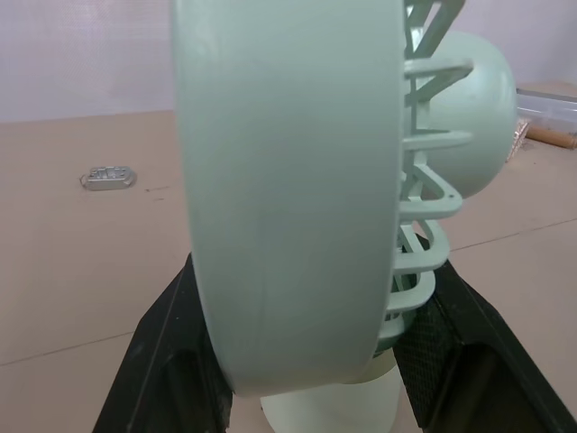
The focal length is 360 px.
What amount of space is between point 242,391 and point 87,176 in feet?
1.22

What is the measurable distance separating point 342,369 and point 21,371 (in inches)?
8.91

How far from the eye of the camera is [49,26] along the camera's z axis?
0.50 metres

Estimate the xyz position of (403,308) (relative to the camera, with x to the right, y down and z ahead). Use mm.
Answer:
(20, 17, 63)

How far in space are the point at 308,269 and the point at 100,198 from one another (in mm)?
346

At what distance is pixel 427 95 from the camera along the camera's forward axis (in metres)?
0.07

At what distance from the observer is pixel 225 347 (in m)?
0.06

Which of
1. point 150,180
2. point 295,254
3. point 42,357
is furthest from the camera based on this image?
point 150,180

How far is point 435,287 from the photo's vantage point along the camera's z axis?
0.07 meters

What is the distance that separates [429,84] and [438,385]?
55 mm

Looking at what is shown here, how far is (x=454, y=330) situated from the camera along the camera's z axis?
6.0 cm

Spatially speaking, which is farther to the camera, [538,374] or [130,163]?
[130,163]

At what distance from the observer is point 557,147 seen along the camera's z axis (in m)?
0.49

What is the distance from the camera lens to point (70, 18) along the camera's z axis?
20.00 inches

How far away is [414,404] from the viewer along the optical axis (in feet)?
0.23

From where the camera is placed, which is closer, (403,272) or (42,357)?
(403,272)

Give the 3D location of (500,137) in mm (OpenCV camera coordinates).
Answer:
(51, -18, 84)

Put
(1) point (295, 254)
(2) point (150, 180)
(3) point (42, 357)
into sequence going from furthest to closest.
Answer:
(2) point (150, 180)
(3) point (42, 357)
(1) point (295, 254)

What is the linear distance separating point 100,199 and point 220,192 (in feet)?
1.10

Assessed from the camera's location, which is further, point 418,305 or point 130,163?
point 130,163

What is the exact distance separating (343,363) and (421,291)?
19mm

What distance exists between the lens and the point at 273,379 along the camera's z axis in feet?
0.21

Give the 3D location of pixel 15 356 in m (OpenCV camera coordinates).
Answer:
(-0.164, 0.086, 0.211)
